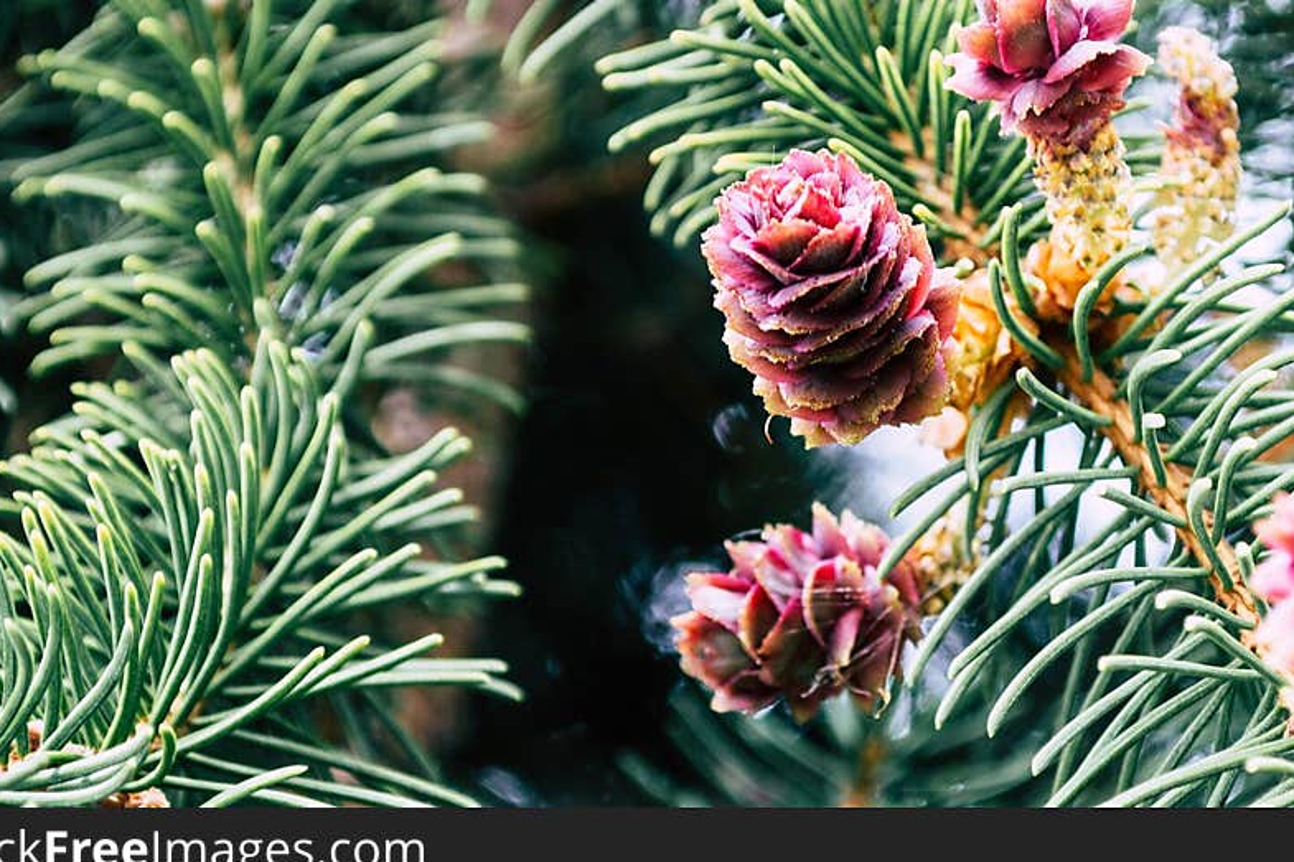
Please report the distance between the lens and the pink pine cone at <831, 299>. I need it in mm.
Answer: The pink pine cone at <831, 299> sits about 216 millimetres away.
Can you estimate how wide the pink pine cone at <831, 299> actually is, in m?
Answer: 0.022 metres
